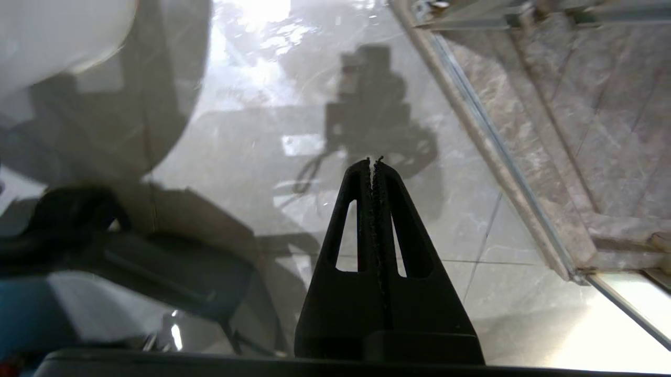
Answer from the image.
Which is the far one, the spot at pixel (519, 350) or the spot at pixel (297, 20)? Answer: spot at pixel (519, 350)
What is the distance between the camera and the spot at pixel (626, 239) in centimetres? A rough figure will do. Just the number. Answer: 67
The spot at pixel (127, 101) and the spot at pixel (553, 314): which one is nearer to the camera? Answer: spot at pixel (127, 101)
